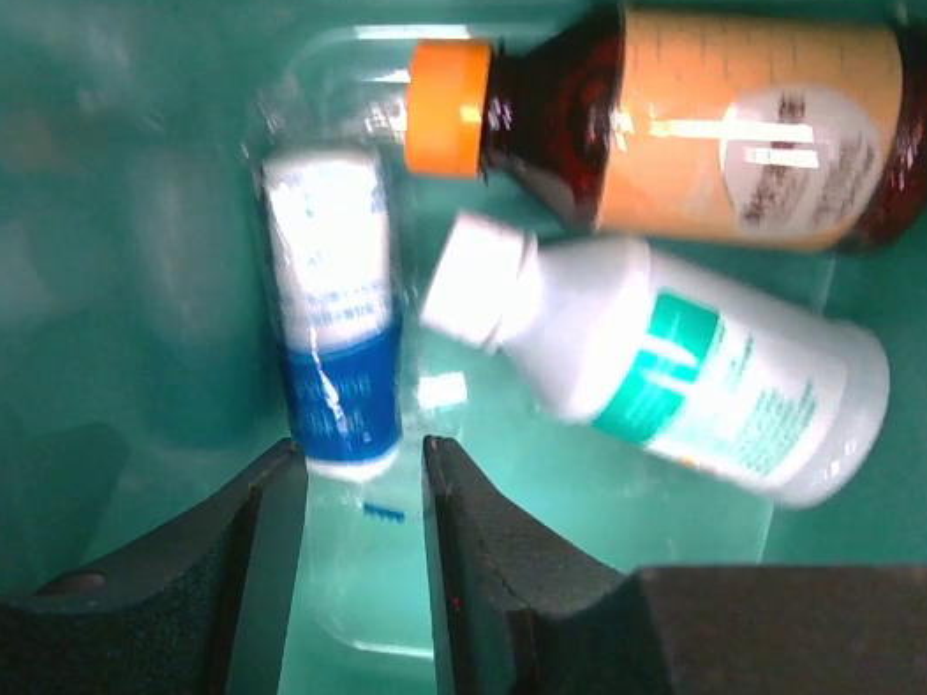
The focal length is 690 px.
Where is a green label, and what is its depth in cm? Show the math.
Location: (684, 330)
Edge pixels: (625, 438), (695, 304)
Apparent size = √((695 - 625)² + (438 - 304)²) = 151 px
Real size ≈ 3.2 cm
Depth = focal length · real size / apparent size = 690 · 3.2 / 151 = 14.6 cm
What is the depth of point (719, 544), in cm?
20.4
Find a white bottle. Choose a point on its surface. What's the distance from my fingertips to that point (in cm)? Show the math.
Where the fingertips would meet: at (362, 451), depth ≈ 14.9 cm
White bottle: at (642, 346), depth ≈ 14.1 cm
Ahead = object depth - fingertip depth = 14.1 - 14.9 = -0.8 cm
Right of the fingertips ≈ 5.8 cm
Down from the fingertips ≈ -2.2 cm
Straight-line distance = √(ahead² + right² + down²) = √((-0.8)² + 5.8² + (-2.2)²) = 6.3 cm
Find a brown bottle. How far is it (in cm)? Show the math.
Location: (709, 127)
Edge pixels: (673, 234), (686, 14)
Apparent size = √((686 - 673)² + (234 - 14)²) = 220 px
Real size ≈ 4.0 cm
Depth = focal length · real size / apparent size = 690 · 4.0 / 220 = 12.5 cm
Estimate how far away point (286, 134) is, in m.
0.172
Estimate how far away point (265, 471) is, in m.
0.117
